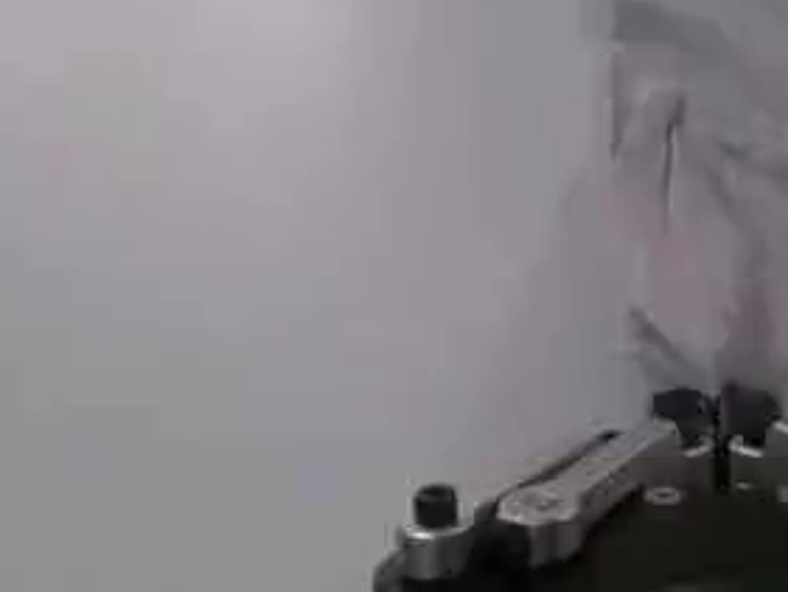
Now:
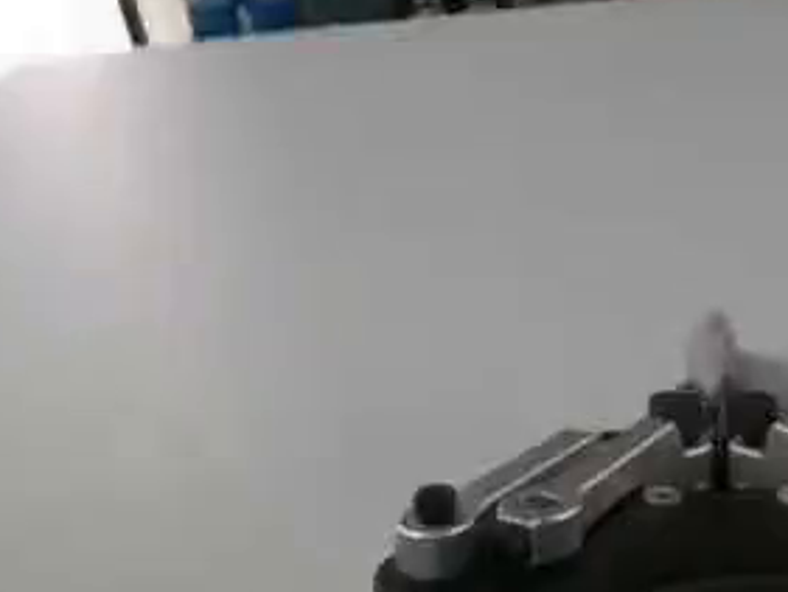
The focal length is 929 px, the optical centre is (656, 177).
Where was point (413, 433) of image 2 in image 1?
[541, 29]
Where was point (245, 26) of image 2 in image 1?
out of view
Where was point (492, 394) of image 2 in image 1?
[609, 27]
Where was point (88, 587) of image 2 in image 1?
[280, 32]
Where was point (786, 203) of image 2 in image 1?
out of view
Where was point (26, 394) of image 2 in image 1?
out of view
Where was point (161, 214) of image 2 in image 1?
out of view
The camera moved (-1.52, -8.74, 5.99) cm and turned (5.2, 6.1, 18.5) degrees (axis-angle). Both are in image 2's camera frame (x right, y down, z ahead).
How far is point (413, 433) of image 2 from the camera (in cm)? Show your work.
Match in image 1: (541, 29)
Lens distortion: small
Corrected for the turn = (541, 29) rotated by (-5.2, -6.1, -18.5) degrees = (414, 171)
Parallax in y = 171 - 433 = -262 px
Pixels from centre = 171 - 177 = -6 px
Depth = (focal length × move down - pixels from centre × move ahead) / parallax = (929 × (-8.74) - (-6) × 5.99) / (-262) = (-8119.46 - (-35.94)) / (-262) = -8083.52 / (-262) = 30.9 cm
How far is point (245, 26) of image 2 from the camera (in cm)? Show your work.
Match in image 1: out of view, so can't triangulate
Estimated depth ≈ 127.2 cm
